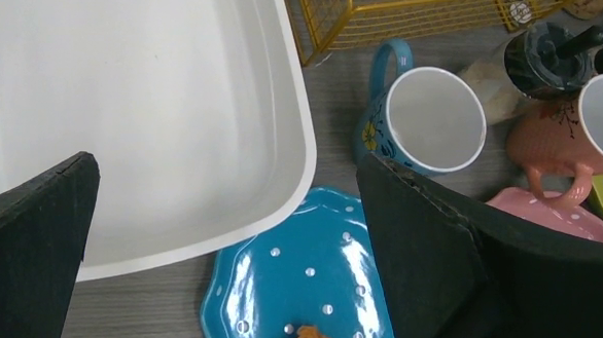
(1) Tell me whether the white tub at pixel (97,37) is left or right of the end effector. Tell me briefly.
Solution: Confirmed: left.
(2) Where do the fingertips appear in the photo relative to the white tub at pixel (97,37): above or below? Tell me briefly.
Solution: In the photo, the fingertips are below the white tub at pixel (97,37).
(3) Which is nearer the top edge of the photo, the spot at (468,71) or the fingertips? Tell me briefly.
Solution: The spot at (468,71) is nearer the top of the photo than the fingertips.
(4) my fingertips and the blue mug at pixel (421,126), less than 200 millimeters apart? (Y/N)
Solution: N
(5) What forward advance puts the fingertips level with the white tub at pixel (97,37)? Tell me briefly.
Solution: About 236 millimeters, forward only.
